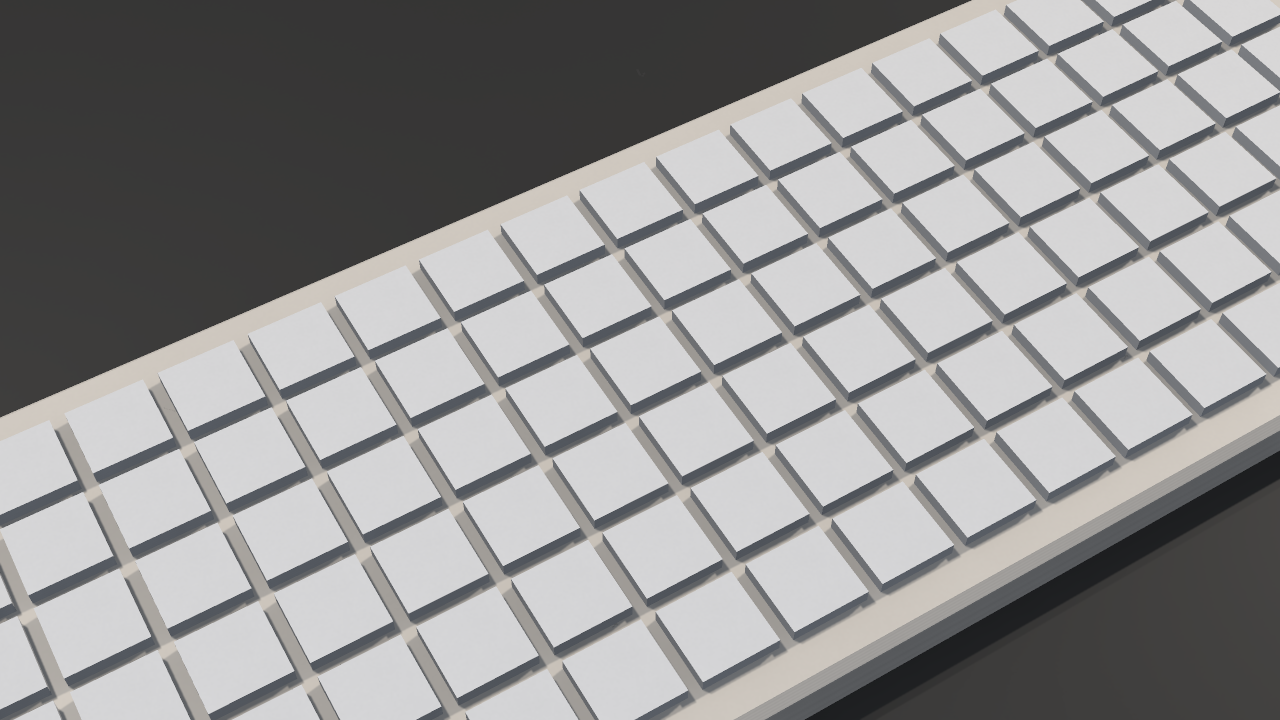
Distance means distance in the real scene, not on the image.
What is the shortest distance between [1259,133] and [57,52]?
0.28 m

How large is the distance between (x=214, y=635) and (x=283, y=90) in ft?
0.51

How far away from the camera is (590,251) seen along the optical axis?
359 millimetres

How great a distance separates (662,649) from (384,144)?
0.496ft

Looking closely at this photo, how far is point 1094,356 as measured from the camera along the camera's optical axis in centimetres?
34.2

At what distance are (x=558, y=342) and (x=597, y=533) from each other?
0.04 m

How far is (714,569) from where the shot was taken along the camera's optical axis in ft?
1.04

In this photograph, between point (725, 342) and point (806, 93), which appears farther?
point (806, 93)

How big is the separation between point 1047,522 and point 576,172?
126mm

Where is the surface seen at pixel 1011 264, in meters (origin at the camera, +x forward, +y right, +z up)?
(0.356, 0.076, 0.020)

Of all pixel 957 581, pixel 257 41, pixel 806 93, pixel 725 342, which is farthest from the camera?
pixel 257 41

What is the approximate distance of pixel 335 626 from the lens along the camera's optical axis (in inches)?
12.06

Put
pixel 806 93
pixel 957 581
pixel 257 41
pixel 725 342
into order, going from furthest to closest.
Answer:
pixel 257 41, pixel 806 93, pixel 725 342, pixel 957 581

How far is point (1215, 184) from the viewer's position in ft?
1.21

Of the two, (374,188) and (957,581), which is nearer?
(957,581)

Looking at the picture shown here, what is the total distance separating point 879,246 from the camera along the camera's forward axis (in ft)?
1.18

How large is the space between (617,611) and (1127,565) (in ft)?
0.33

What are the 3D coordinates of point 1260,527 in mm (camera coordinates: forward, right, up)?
(338, 121, -33)

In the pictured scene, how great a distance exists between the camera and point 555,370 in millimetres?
340

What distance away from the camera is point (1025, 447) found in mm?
329

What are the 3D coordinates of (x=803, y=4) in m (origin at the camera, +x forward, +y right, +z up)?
(0.429, 0.040, 0.088)

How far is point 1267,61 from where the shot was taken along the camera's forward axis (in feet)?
1.29

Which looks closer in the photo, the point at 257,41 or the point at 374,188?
the point at 374,188
